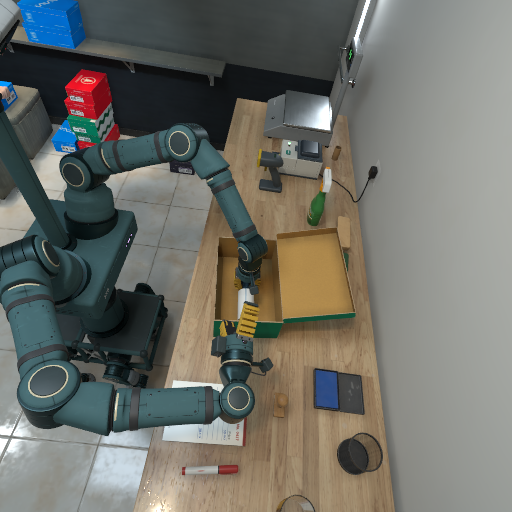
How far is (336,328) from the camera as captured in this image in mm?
1102

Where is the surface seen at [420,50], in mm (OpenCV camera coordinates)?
(534, -667, 1102)

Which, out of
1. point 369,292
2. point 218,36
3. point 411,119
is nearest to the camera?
point 411,119

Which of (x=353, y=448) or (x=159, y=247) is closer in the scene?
(x=353, y=448)

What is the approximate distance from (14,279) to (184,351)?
0.470 meters

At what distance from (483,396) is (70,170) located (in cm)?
114.3

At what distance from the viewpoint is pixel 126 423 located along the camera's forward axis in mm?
598

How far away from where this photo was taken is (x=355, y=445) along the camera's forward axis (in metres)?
0.900

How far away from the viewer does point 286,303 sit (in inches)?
39.40

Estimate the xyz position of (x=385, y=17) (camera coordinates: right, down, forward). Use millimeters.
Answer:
(578, -1064, 1514)

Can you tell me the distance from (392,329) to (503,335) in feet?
1.387

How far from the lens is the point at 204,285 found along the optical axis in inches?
44.84

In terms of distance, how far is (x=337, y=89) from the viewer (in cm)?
232.7

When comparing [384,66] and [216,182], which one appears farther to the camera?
[384,66]

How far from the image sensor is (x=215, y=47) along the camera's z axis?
2.377 m

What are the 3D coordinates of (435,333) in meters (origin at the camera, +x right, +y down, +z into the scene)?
(0.419, 0.181, 0.792)

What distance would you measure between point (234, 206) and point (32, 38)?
2.369 metres

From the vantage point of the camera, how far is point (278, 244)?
44.68 inches

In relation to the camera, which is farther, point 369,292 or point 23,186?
point 369,292

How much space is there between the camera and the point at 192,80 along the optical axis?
2.577 m

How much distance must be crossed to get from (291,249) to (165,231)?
151.5cm

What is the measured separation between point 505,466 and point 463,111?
742 millimetres

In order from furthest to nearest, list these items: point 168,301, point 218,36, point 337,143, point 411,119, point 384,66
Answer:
point 218,36
point 168,301
point 337,143
point 384,66
point 411,119
